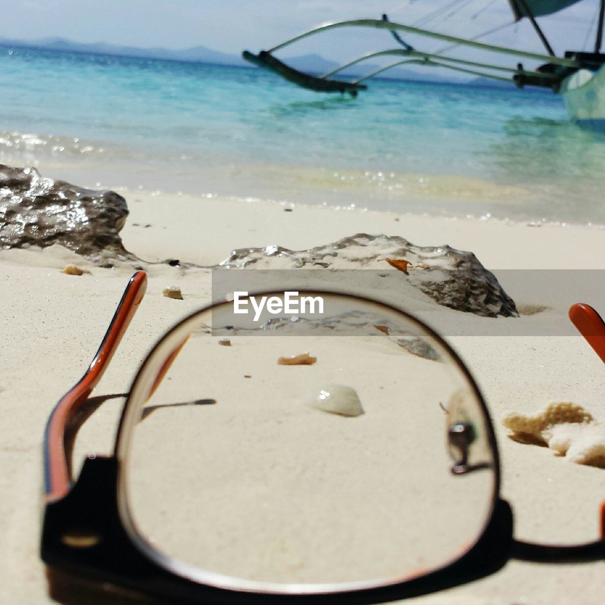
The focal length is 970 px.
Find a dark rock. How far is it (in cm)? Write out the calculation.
Location: (366, 253)
Opposite edges: (235, 250), (514, 301)
Span in pixels = sqrt((514 - 235)^2 + (301 - 250)^2) = 284 px
Physical span ≈ 32.5 cm
Distance from the camera = focal length * physical span / span in pixels = 970 * 32.5 / 284 = 111.0 cm
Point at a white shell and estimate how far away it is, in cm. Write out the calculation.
Location: (337, 401)
Opposite edges: (311, 398), (360, 404)
Span in pixels = sqrt((360 - 311)^2 + (404 - 398)^2) = 49 px
Physical span ≈ 2.6 cm
Distance from the camera = focal length * physical span / span in pixels = 970 * 2.6 / 49 = 51.5 cm
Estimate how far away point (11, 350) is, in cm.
70.6
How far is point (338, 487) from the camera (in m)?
0.458
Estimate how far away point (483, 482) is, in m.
0.431
